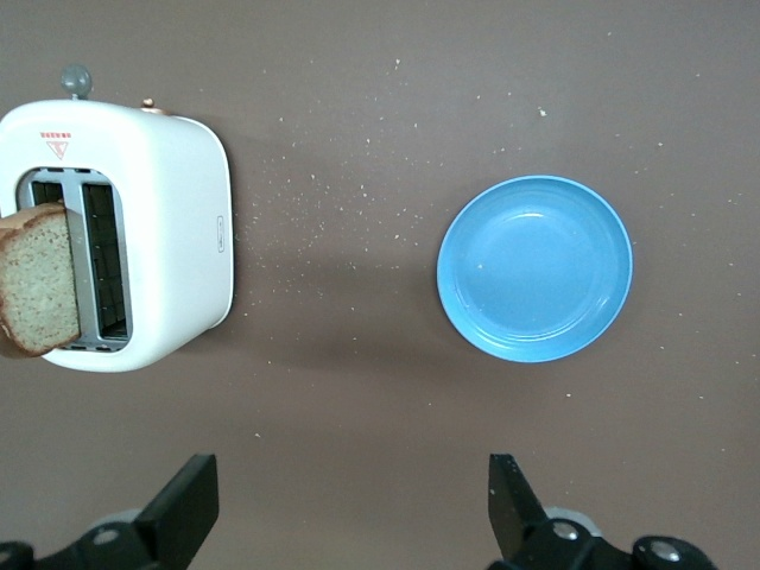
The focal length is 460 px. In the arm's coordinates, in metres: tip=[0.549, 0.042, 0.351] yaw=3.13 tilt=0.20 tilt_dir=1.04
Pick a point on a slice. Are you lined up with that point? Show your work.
Slice: at (38, 293)
Going straight down, the gripper lands at: (406, 263)
Error right in the picture ≈ -0.261 m
Error up in the picture ≈ 0.019 m (measured in the arm's xy plane; from this camera angle, the point appears below the landing spot)
Picture right, in the arm's axes = (cos(yaw), sin(yaw)) = (cos(3.13), sin(3.13)) = (-1.000, 0.012)
Picture up, in the arm's axes = (-sin(yaw), cos(yaw)) = (-0.012, -1.000)
Move = error right · picture right + error up · picture up = -0.261 · (-1.000, 0.012) + 0.019 · (-0.012, -1.000) = (0.261, -0.022) m
New position = tip + move = (0.549, 0.042) + (0.261, -0.022) = (0.810, 0.020) m
Distance to move = √(0.261² + (-0.022)²) = 0.262 m
Lined up (within 0.02 m)? 0.262 ≥ 0.02, so no
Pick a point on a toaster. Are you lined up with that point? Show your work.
Toaster: at (138, 177)
Going straight down, the gripper lands at: (406, 263)
Error right in the picture ≈ -0.196 m
Error up in the picture ≈ 0.100 m
Picture right, in the arm's axes = (cos(yaw), sin(yaw)) = (cos(3.13), sin(3.13)) = (-1.000, 0.012)
Picture up, in the arm's axes = (-sin(yaw), cos(yaw)) = (-0.012, -1.000)
Move = error right · picture right + error up · picture up = -0.196 · (-1.000, 0.012) + 0.100 · (-0.012, -1.000) = (0.195, -0.102) m
New position = tip + move = (0.549, 0.042) + (0.195, -0.102) = (0.744, -0.060) m
Distance to move = √(0.195² + (-0.102)²) = 0.220 m
Lined up (within 0.02 m)? 0.220 ≥ 0.02, so no
